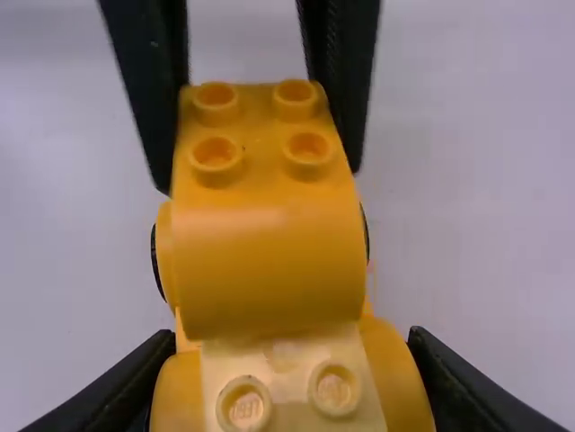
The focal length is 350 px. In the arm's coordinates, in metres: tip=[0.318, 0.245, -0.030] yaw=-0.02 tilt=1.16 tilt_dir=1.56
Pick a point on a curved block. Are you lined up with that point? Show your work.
Curved block: at (269, 260)
Going straight down, the gripper lands at: (291, 349)
Gap right in the image ~ -0.003 m
Gap up in the image ~ 0.000 m
Image right, in the arm's axes = (cos(yaw), sin(yaw)) = (cos(-0.02), sin(-0.02)) = (1.000, -0.020)
Image up, in the arm's axes = (-sin(yaw), cos(yaw)) = (0.020, 1.000)
Move = gap right * image right + gap up * image up = -0.003 * (1.000, -0.020) + 0.000 * (0.020, 1.000) = (-0.003, 0.000) m
Goal = tip + move = (0.318, 0.245) + (-0.003, 0.000) = (0.315, 0.245) m
Distance to move = sqrt((-0.003)**2 + 0.000**2) = 0.003 m
Lined up (within 0.02 m)? 0.003 < 0.02, so yes
